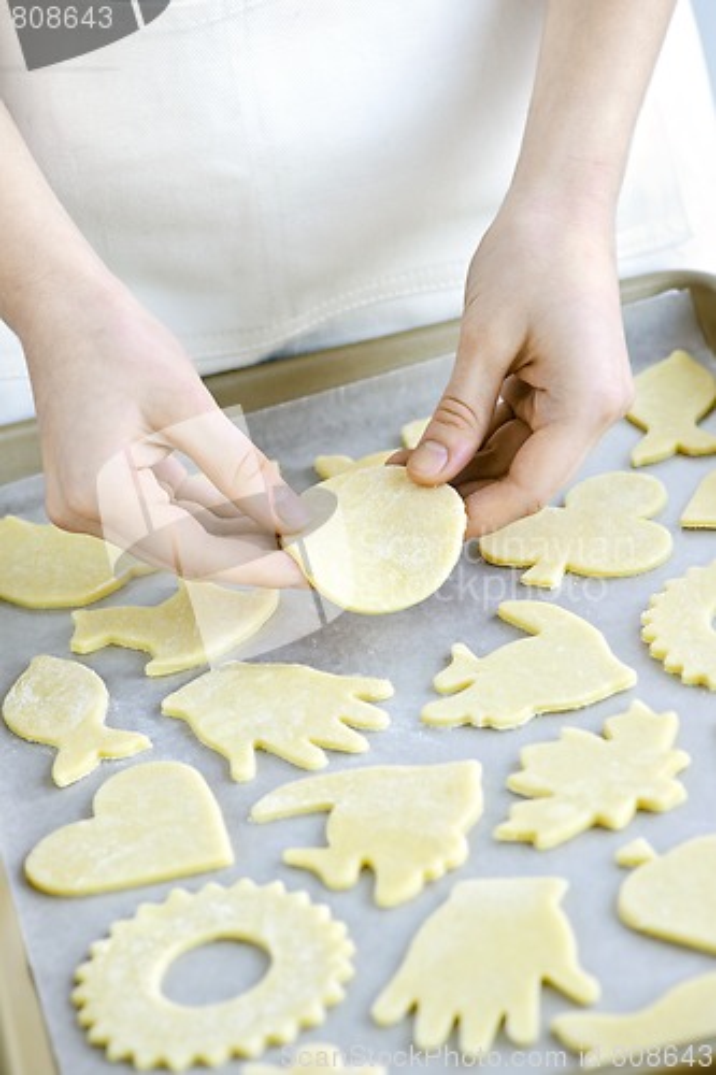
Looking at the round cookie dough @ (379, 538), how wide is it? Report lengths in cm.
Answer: 6.7
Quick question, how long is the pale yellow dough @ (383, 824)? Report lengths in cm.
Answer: 7.6
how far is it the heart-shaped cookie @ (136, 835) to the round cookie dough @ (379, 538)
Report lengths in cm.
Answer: 16.0
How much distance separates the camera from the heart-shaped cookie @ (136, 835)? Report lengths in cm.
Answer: 83.7
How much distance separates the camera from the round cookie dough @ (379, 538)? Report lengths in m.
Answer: 0.926
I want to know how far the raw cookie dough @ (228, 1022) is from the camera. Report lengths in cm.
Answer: 75.8
